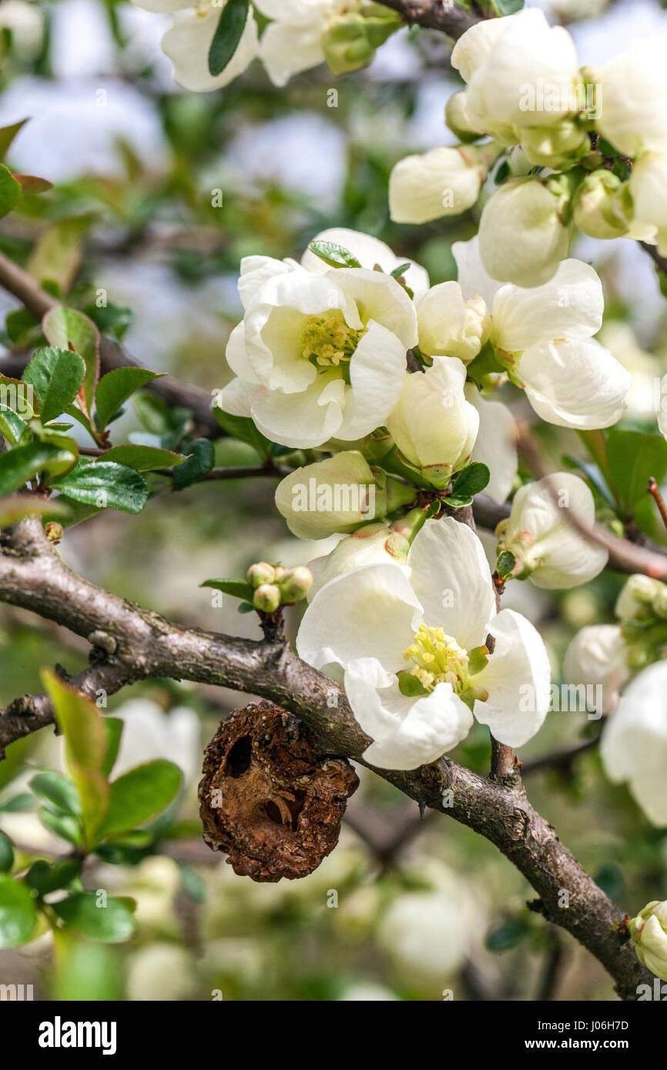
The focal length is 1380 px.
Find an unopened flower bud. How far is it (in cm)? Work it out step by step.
Pixel: (523, 233)
Edges: (518, 285), (527, 178)
Apparent span = √((527 − 518)² + (285 − 178)²) = 107 px
Actual span ≈ 1.8 cm
Depth = focal length × actual span ÷ apparent span = 1380 × 1.8 ÷ 107 = 23.2 cm
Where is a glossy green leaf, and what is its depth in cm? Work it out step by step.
Pixel: (78, 339)
Edges: (58, 305), (91, 412)
Apparent span = √((91 − 58)² + (412 − 305)²) = 112 px
Actual span ≈ 2.4 cm
Depth = focal length × actual span ÷ apparent span = 1380 × 2.4 ÷ 112 = 29.6 cm
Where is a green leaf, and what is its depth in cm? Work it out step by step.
Pixel: (82, 749)
Edges: (57, 677), (91, 841)
Apparent span = √((91 − 57)² + (841 − 677)²) = 167 px
Actual span ≈ 2.8 cm
Depth = focal length × actual span ÷ apparent span = 1380 × 2.8 ÷ 167 = 23.1 cm
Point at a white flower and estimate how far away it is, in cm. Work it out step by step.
Pixel: (427, 650)
Edges: (329, 583), (538, 727)
Apparent span = √((538 − 329)² + (727 − 583)²) = 254 px
Actual span ≈ 4.4 cm
Depth = focal length × actual span ÷ apparent span = 1380 × 4.4 ÷ 254 = 23.9 cm
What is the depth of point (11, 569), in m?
0.23
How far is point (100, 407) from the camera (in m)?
0.29
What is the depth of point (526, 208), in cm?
22.7
